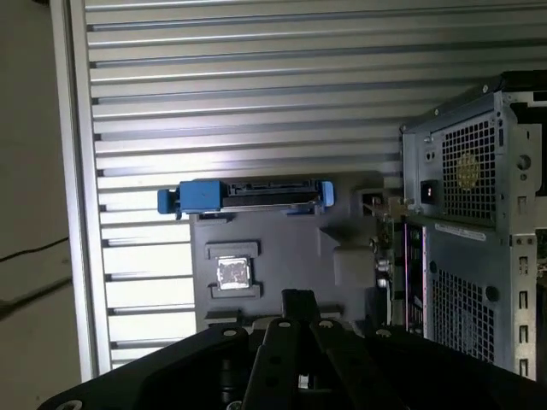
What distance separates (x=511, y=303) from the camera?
21.1cm

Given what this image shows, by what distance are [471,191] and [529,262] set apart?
77 millimetres

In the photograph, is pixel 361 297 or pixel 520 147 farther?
pixel 361 297

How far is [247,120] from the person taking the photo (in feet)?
1.220

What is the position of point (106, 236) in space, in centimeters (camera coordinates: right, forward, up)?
(-18.8, 37.7, -3.0)

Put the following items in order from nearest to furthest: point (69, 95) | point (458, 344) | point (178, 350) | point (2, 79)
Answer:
point (178, 350)
point (458, 344)
point (69, 95)
point (2, 79)

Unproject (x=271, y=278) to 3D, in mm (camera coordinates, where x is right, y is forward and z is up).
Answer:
(-3, 371, -77)

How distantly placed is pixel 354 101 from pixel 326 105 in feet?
0.104

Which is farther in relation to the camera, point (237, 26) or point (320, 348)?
point (237, 26)

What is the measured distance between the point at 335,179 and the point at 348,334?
0.273m

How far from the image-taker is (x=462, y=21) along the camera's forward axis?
36.8cm

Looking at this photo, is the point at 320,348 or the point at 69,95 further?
the point at 69,95

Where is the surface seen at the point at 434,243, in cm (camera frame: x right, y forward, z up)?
(14.5, 30.5, -3.1)

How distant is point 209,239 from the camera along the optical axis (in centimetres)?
36.8

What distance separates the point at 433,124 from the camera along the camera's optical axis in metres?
0.311

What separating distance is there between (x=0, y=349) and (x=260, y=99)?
142.1 centimetres

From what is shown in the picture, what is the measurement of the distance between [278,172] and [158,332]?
8.92 inches

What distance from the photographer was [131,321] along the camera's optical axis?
382 millimetres

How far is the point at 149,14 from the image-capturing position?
0.366m

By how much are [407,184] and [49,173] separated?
4.049ft

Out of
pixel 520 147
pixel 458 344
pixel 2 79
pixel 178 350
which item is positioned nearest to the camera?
pixel 178 350

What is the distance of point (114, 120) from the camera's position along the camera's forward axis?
14.64 inches

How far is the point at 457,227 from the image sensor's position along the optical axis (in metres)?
0.266
